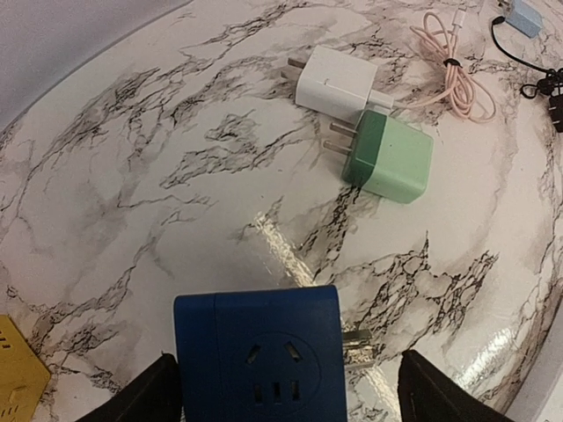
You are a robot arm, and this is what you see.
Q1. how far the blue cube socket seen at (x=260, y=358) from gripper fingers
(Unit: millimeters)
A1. Estimated at 11 mm.

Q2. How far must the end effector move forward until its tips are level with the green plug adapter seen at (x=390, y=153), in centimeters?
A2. 8.8 cm from the fingertips.

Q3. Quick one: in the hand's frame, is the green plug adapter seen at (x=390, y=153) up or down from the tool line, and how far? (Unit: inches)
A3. The gripper's vertical error to the green plug adapter seen at (x=390, y=153), expressed in its own frame, is 2.2 in up.

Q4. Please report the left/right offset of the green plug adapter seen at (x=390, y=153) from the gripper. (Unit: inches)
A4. Roughly 2.1 in to the right for the green plug adapter seen at (x=390, y=153).

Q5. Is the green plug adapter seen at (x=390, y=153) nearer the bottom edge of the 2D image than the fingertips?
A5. No.

